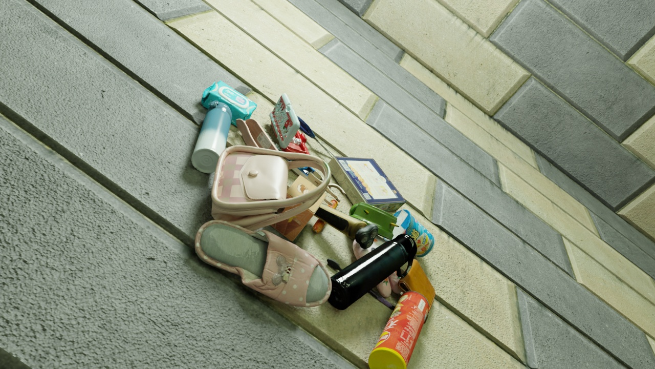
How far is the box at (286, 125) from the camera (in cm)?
124.0
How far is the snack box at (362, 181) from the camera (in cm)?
133.2
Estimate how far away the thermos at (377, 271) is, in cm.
99.4
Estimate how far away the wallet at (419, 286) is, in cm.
109.6
